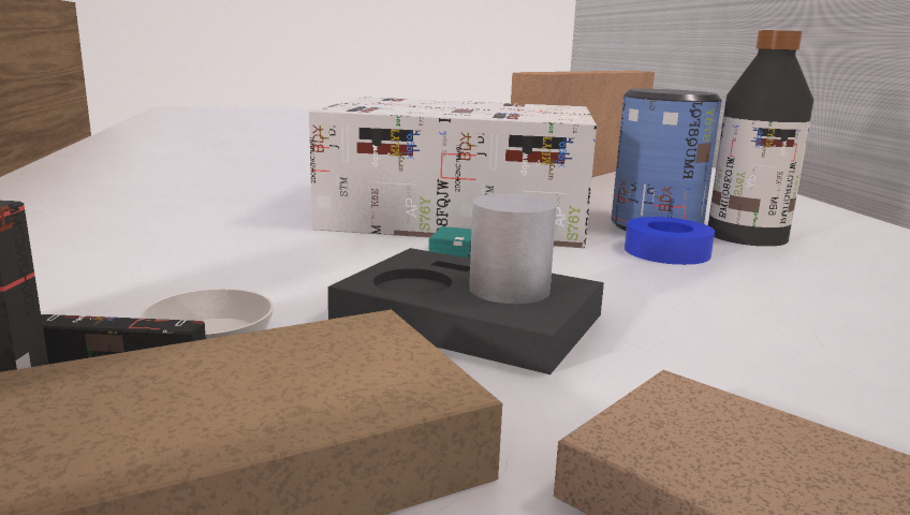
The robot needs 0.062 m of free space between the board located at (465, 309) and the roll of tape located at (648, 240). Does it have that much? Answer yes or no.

yes

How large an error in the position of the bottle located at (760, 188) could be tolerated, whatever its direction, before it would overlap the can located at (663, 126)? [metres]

0.003 m

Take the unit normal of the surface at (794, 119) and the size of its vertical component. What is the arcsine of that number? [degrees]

1 deg

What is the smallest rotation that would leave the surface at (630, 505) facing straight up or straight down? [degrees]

90 deg

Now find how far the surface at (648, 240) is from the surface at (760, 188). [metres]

0.108 m

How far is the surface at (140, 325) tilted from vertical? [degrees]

88 deg

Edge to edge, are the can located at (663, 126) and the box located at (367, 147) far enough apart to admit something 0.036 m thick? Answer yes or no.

no

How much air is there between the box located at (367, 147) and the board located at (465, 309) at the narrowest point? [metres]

0.093 m

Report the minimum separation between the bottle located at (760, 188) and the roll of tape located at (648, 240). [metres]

0.036 m

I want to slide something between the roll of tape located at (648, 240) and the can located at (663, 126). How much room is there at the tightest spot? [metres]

0.007 m

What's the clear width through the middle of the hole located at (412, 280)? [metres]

0.042 m

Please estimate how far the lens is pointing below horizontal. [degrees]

17 deg

